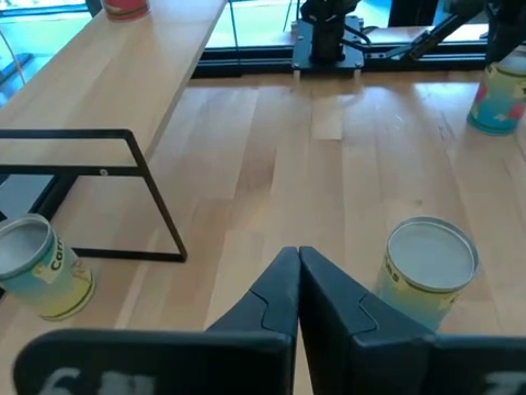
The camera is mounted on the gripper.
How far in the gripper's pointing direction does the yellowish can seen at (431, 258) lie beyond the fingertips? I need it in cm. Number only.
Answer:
15.0
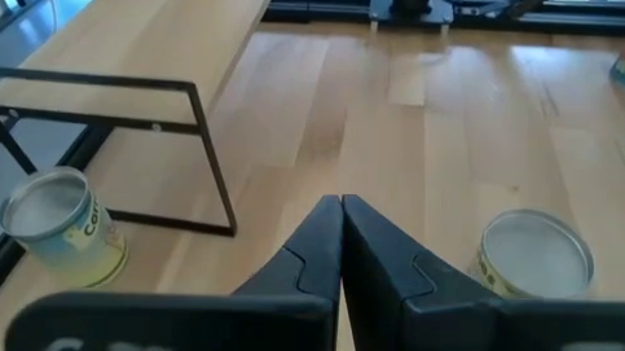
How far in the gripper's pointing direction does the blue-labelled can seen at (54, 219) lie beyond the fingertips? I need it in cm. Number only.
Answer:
19.3
